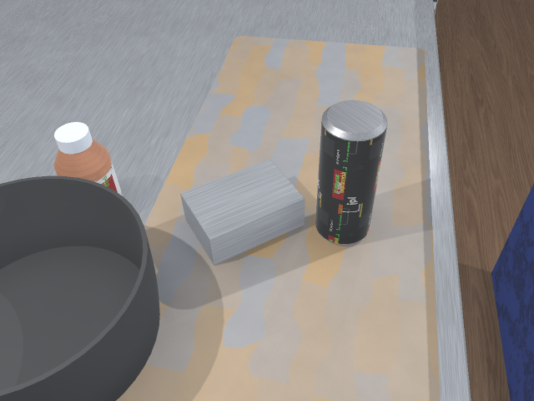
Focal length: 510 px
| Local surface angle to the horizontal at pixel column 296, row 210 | 90° |
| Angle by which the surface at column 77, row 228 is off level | 84° |
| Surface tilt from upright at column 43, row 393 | 1° |
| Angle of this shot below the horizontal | 45° |
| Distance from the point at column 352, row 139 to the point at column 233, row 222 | 135 mm |
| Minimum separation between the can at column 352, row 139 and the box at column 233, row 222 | 11 mm |
